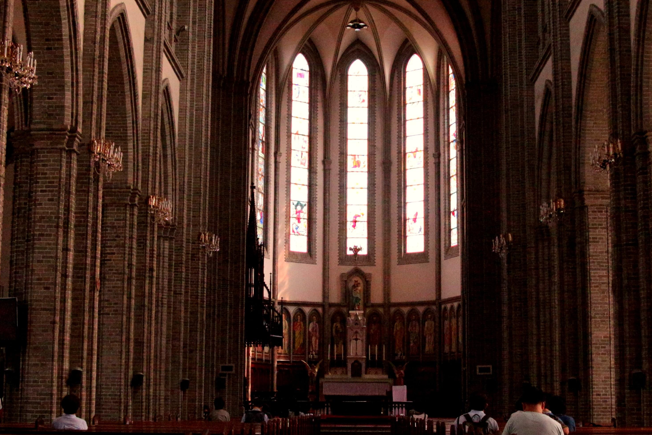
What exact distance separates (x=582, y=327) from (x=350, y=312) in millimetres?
25420

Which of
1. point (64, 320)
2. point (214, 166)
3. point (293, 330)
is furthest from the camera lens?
point (293, 330)

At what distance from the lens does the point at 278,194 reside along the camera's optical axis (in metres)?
45.1

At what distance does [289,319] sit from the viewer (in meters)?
44.4

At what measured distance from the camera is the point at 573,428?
12285mm

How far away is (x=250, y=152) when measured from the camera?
3923 cm

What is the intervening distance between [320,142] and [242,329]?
15195 millimetres

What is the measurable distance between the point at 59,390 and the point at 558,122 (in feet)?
37.6

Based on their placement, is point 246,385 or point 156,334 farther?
point 246,385

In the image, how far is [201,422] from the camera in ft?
54.8

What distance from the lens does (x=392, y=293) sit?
45752mm

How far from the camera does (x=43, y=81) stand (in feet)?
50.7

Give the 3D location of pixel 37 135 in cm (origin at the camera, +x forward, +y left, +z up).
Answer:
(1536, 441, 126)

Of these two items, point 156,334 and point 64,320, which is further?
point 156,334

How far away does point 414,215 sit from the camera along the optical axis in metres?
45.8

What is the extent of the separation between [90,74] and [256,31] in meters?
19.5

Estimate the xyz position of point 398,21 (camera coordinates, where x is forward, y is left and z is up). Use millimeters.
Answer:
(44890, -3275, 8760)

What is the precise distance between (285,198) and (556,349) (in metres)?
25.2

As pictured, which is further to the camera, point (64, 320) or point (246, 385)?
point (246, 385)

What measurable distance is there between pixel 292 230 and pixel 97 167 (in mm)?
29313

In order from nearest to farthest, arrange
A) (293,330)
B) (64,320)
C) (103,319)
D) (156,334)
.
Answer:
(64,320)
(103,319)
(156,334)
(293,330)

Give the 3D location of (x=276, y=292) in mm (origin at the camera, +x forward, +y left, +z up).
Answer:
(44109, 2181, -3343)

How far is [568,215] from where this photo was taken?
2041cm
